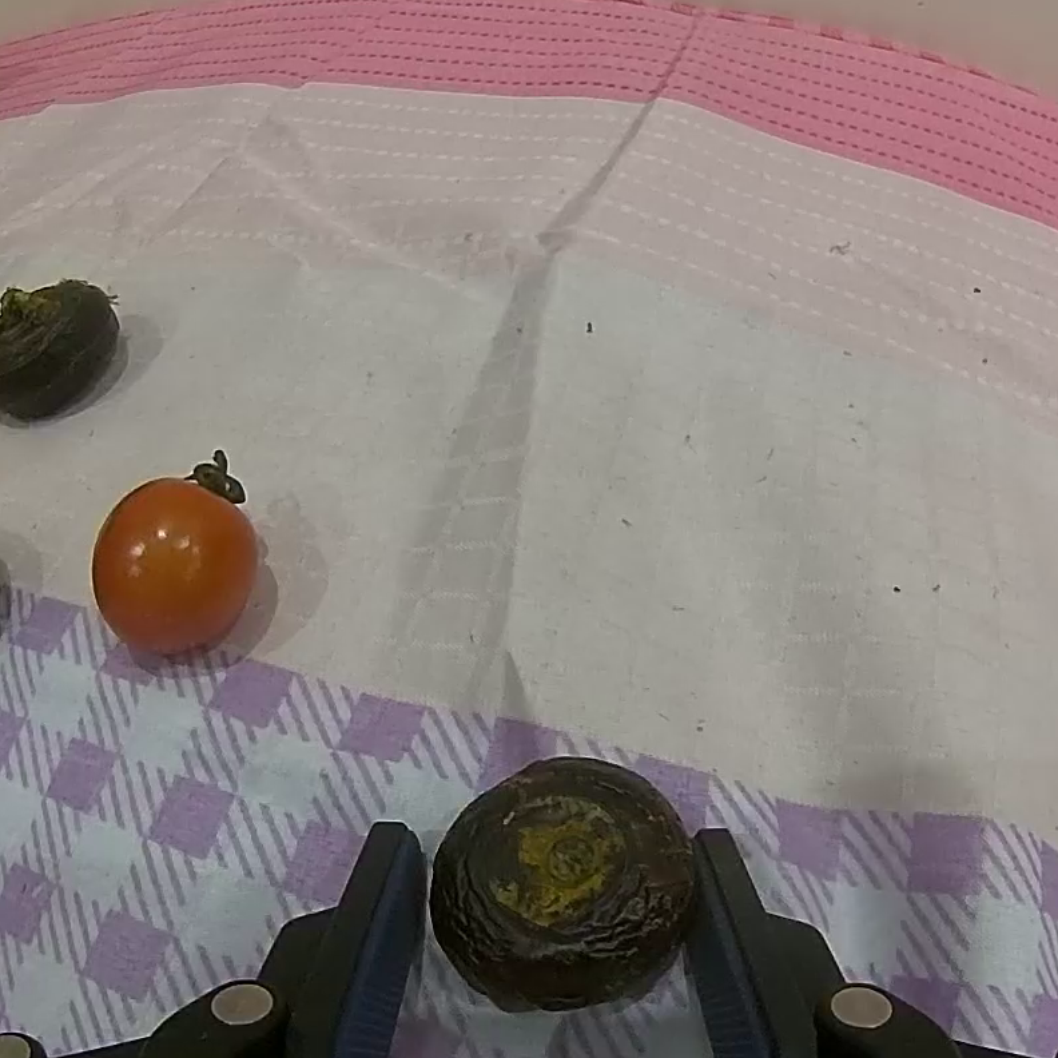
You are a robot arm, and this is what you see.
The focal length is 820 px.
How far is the red tomato at (175, 561) from me, looking through this camera? -> About 5 in
Of the dark wrinkled fruit at (560, 875) and the dark round fruit at (48, 345), which lies nearer to the camera? -> The dark wrinkled fruit
check: width of the dark wrinkled fruit at (560, 875) < 0.6 in? -> No
How far is the dark wrinkled fruit at (560, 875) located from the dark round fruit at (48, 345)? -> About 7 in
